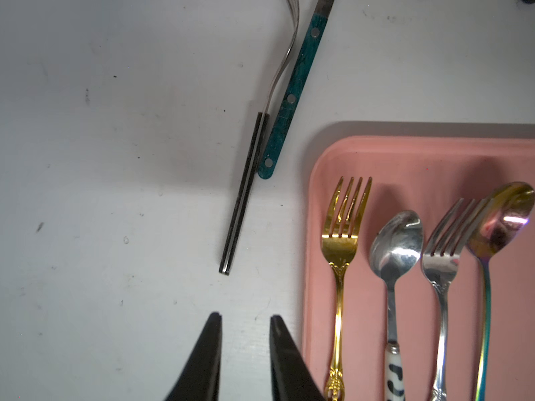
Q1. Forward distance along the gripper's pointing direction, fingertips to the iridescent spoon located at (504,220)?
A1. 0.064 m

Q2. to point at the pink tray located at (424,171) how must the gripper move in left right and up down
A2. Right by 0.132 m, up by 0.027 m

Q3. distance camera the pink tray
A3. 0.168 m

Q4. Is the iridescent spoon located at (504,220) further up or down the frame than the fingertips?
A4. Up

